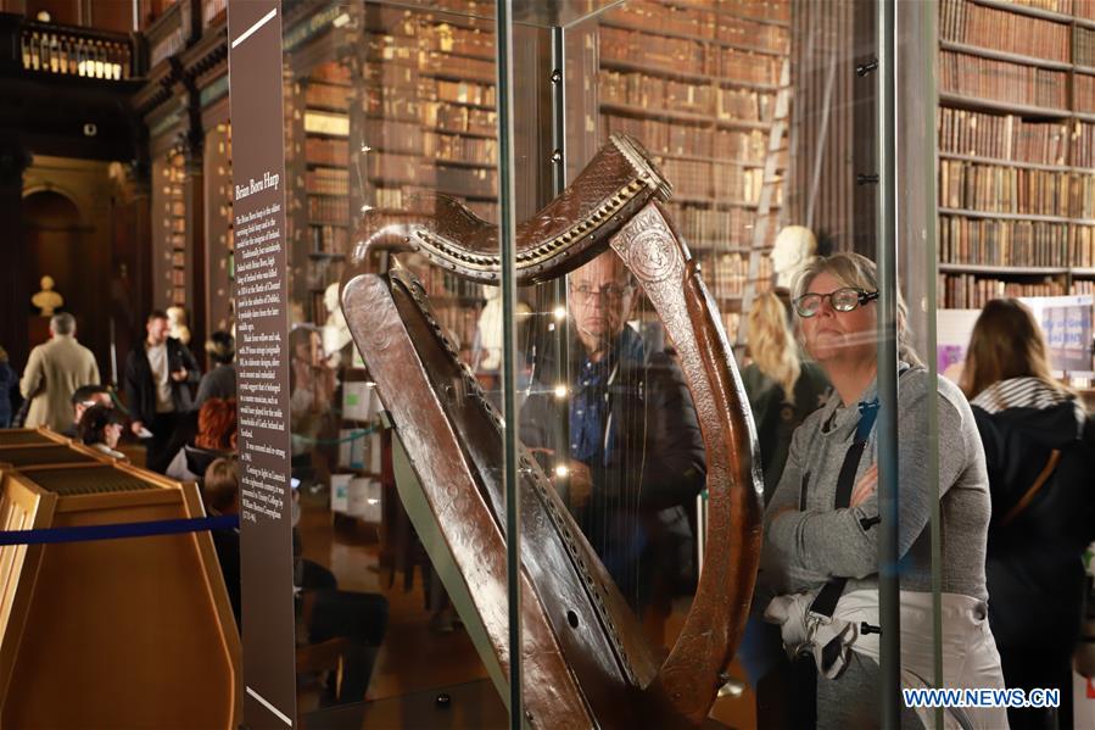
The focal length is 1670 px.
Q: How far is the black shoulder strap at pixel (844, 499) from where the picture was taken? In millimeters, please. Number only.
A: 3266
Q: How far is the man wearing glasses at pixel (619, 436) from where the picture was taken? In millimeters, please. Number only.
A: 3914
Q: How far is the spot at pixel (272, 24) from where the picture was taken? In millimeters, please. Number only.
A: 4733
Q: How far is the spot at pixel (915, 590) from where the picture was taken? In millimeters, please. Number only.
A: 3157
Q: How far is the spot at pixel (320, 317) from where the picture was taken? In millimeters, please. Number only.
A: 4521
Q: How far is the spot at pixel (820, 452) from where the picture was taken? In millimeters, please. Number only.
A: 3324
